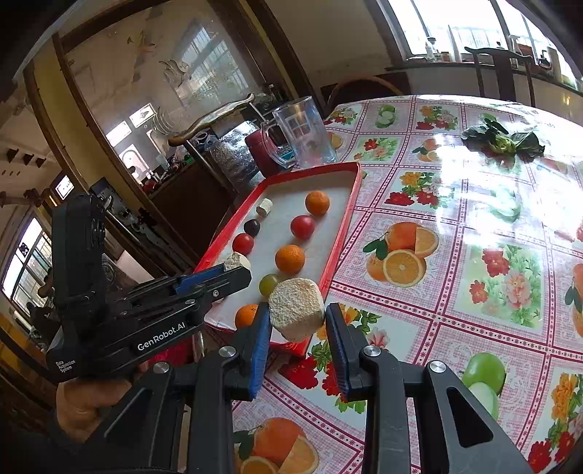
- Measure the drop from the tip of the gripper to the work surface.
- ~3.2 inches
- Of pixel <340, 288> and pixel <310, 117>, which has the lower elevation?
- Pixel <340, 288>
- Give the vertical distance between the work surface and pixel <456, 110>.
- ~1.6 inches
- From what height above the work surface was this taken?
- ~7.4 inches
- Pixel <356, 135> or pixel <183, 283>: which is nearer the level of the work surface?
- Pixel <356, 135>
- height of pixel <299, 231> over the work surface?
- ~0.8 inches
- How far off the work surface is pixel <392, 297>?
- ~0.0 inches
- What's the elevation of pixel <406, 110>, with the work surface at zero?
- ~1.7 inches
